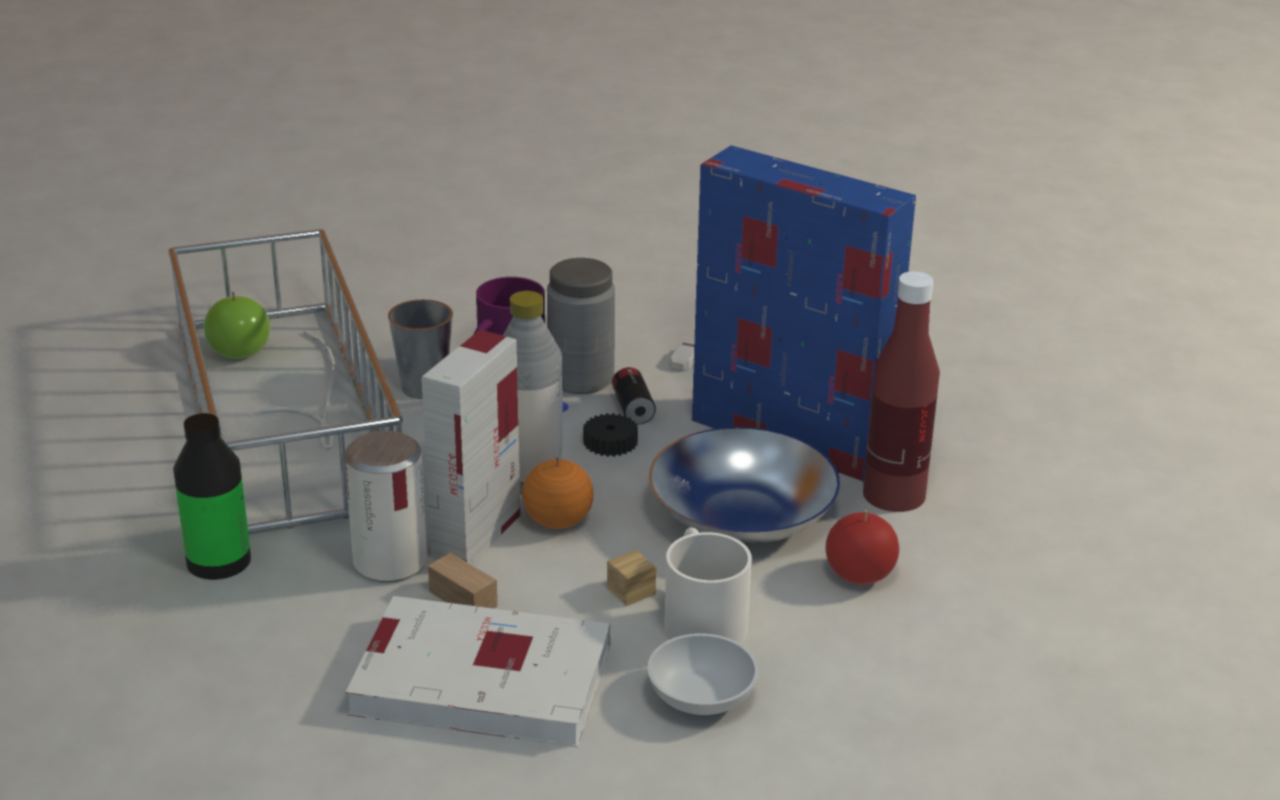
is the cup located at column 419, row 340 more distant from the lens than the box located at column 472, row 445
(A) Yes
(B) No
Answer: A
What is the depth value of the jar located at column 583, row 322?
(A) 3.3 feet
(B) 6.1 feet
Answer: B
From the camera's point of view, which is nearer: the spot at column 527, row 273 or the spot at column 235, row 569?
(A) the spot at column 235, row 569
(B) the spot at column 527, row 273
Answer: A
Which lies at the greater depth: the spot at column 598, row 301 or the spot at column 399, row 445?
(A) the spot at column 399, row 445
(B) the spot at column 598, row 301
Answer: B
